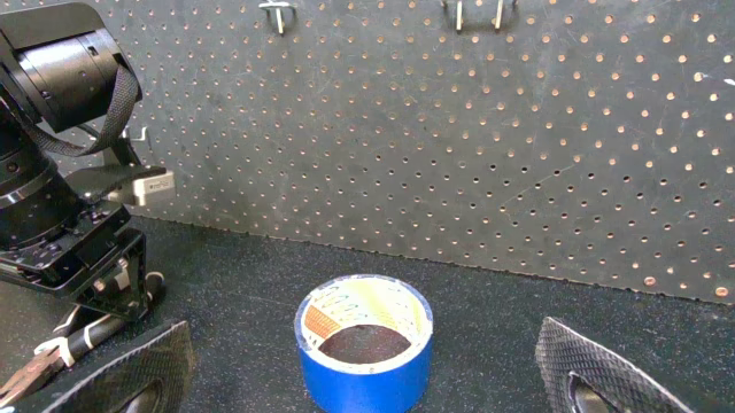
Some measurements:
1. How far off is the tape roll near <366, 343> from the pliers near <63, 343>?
23.3 centimeters
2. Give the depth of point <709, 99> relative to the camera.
26.6 centimeters
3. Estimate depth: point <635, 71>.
27.2 centimeters
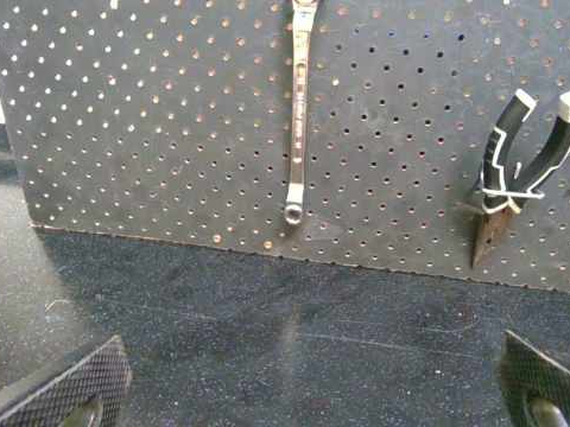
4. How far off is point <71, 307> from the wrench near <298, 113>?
24.5 centimeters
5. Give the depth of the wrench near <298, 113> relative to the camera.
31.7 centimeters
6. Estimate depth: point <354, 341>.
29.5 centimeters
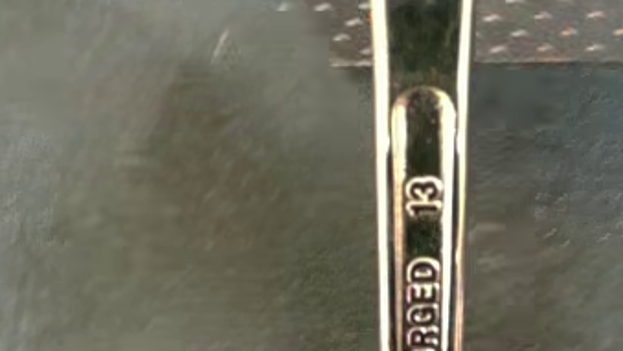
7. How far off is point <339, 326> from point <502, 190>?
11.7 centimeters
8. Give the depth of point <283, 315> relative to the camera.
34.4 centimeters
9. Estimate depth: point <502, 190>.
31.2 centimeters
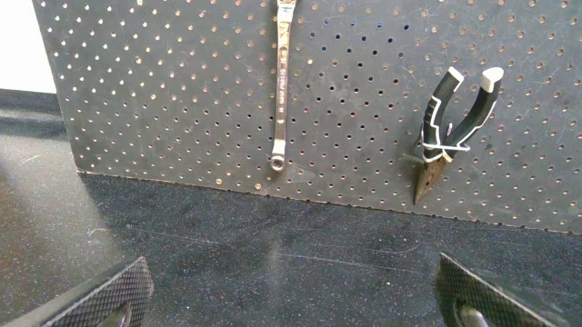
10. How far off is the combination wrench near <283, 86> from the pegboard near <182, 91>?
12.1 centimeters
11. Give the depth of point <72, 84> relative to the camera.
36.0 centimeters
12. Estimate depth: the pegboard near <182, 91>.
34.3 centimeters
